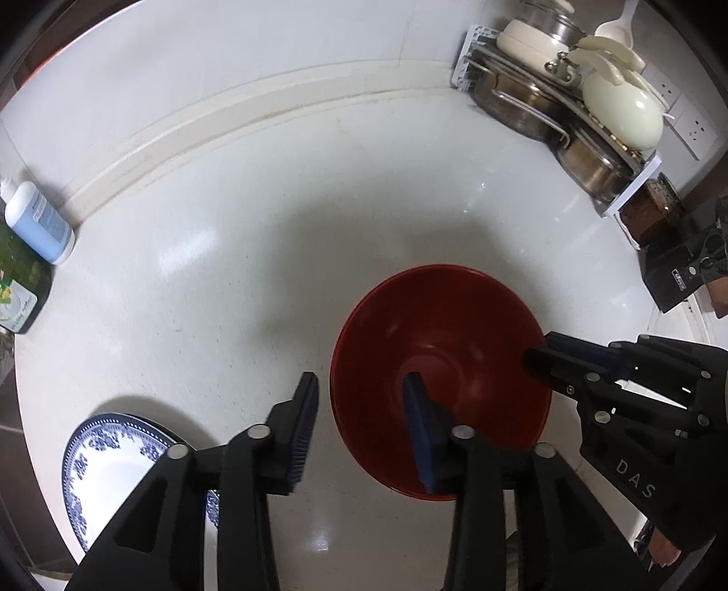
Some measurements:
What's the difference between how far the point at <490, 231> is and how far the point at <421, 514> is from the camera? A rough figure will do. 10 cm
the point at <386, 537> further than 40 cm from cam no
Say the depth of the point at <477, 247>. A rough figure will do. 25 cm
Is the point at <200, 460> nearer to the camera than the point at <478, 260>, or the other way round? the point at <200, 460>
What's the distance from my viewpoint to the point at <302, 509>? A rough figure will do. 15 cm
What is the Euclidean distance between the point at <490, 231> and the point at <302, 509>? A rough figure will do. 30 cm
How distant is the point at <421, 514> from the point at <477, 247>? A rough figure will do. 23 cm
